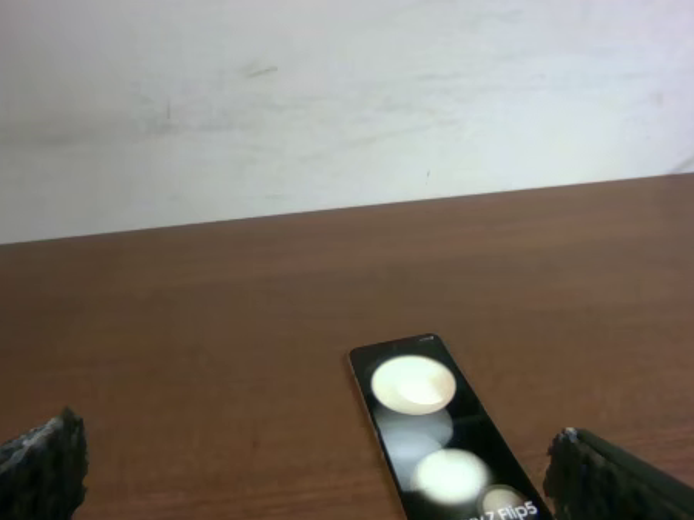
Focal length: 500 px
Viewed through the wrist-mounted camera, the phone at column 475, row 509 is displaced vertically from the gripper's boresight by 153 mm down.
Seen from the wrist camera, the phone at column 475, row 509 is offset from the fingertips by 77 mm to the right.
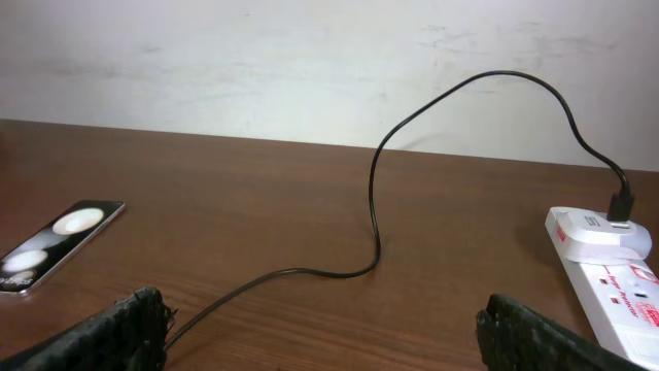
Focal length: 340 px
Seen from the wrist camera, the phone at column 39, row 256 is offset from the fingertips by 322 mm to the left.
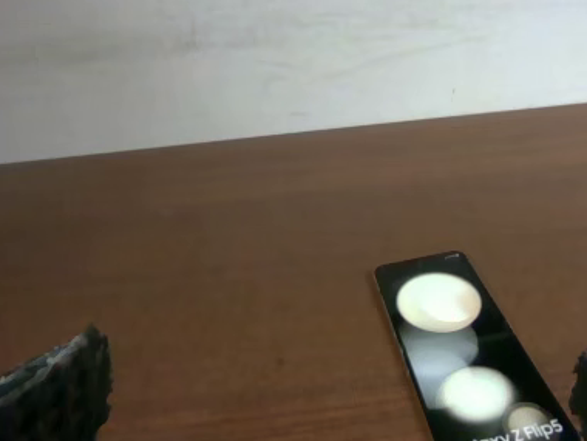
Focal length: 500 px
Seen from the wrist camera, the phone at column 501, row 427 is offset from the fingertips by 77 mm to the right.
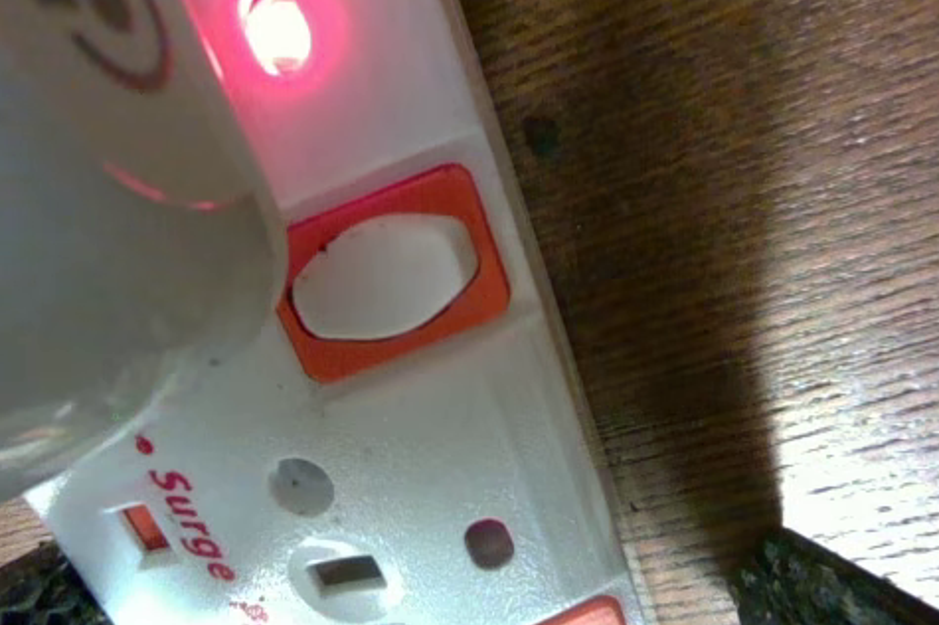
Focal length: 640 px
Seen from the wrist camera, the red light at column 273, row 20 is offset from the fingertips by 14 mm to the left.
